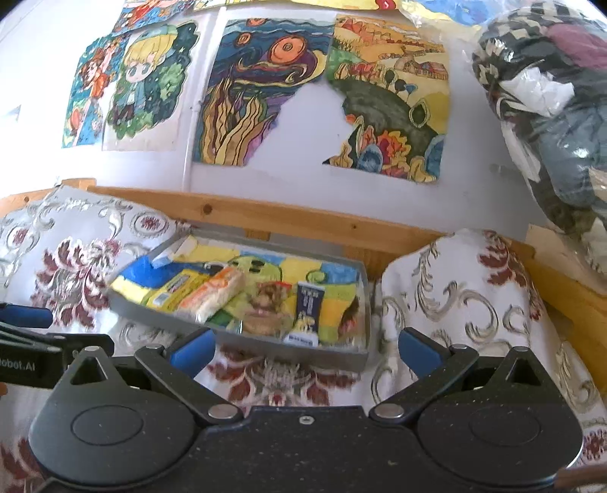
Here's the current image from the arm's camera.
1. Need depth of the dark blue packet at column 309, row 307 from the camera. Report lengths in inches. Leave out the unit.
15.7
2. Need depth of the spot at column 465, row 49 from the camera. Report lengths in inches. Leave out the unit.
16.8
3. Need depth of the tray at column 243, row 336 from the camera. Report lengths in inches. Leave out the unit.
11.7
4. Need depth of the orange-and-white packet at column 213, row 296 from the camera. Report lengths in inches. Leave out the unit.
13.9
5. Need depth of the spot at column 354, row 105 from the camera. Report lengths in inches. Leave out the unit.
19.9
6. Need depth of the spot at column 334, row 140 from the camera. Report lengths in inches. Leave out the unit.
21.0
